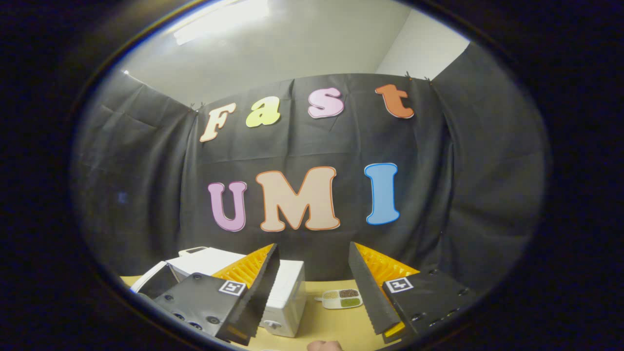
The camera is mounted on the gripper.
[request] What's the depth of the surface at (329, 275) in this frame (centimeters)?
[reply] The camera is 63 cm from the surface at (329, 275).
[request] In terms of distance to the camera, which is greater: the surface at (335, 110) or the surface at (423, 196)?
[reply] That would be the surface at (335, 110).
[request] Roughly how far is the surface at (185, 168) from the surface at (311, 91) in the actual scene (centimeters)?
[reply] It comes to 105 cm.
